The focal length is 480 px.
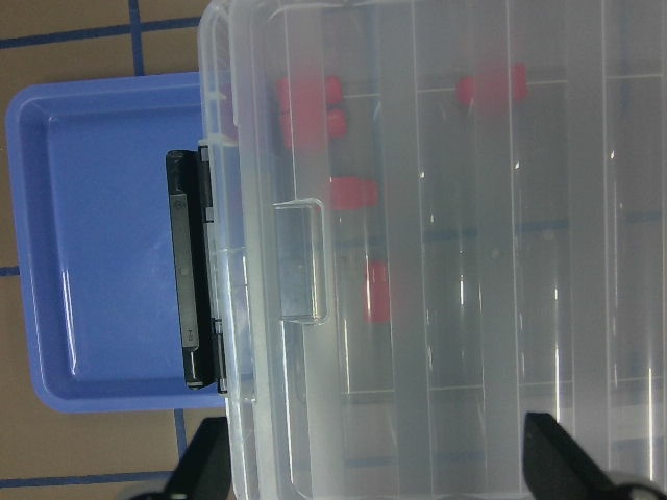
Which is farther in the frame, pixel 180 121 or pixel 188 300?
pixel 180 121

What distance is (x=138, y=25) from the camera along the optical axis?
1.601 ft

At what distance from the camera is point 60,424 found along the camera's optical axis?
1.709 ft

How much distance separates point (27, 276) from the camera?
482 mm

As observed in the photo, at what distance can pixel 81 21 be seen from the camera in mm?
490

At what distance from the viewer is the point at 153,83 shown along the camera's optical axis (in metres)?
0.47

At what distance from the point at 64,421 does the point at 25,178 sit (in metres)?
0.26

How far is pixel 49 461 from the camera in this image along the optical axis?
52.5 cm

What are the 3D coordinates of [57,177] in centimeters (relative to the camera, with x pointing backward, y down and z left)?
(-50.0, -7.7, 28.8)

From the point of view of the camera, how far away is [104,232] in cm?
50.2

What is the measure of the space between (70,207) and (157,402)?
221 mm

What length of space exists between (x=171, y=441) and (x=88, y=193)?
0.28 m

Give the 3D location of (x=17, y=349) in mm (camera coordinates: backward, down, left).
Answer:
(-516, 105, 342)

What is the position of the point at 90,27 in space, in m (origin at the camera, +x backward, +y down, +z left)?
(-0.490, -0.228, 0.250)

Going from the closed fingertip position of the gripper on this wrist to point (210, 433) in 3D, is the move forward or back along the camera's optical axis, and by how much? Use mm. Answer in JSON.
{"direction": "back", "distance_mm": 27}

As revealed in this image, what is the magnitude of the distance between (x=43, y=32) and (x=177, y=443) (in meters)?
0.45

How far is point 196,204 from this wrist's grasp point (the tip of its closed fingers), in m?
0.24

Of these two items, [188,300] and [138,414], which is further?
[138,414]

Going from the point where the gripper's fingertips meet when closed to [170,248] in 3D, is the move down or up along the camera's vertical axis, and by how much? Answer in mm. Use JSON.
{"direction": "up", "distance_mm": 61}

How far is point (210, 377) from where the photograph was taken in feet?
1.16

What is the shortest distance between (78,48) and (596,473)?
22.10 inches

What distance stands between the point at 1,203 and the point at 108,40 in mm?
204

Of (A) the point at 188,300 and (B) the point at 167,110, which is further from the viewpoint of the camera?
(B) the point at 167,110

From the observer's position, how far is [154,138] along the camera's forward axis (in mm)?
493

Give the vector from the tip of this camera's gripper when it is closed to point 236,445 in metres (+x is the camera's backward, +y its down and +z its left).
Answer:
(-0.169, 0.074, 0.081)
